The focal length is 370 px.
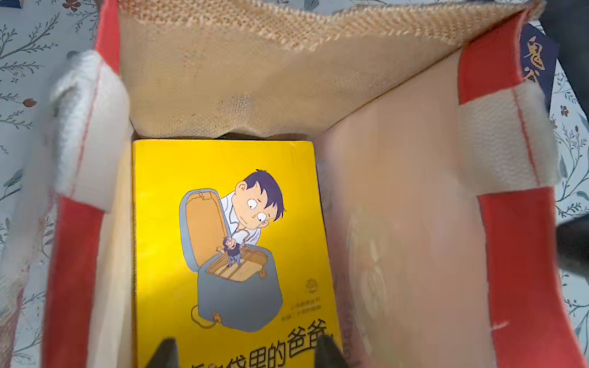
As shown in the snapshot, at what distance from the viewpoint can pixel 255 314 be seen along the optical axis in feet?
0.809

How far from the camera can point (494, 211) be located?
160 mm

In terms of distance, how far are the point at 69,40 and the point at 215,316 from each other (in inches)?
10.24

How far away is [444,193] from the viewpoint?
0.594 ft

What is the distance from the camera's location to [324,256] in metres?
0.271

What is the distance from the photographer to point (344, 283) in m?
0.267

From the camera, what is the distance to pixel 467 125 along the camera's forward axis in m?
0.164

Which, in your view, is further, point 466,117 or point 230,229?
point 230,229

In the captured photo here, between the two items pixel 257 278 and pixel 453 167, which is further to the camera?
pixel 257 278

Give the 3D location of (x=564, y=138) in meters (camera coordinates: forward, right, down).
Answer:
(0.570, 0.369, -0.065)

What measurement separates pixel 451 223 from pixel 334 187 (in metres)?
0.100

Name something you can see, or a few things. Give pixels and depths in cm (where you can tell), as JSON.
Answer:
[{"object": "canvas bag", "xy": [287, 71]}, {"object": "yellow book", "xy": [231, 180], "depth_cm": 25.0}]

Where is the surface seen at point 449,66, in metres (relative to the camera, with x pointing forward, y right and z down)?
(0.173, 0.068, -0.050)

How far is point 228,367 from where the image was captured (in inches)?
9.30

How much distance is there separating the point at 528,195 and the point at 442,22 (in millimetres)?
70

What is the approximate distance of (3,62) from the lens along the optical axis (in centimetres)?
27.8

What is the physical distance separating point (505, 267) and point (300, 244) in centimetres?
13.3

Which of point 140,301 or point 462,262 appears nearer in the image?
point 462,262
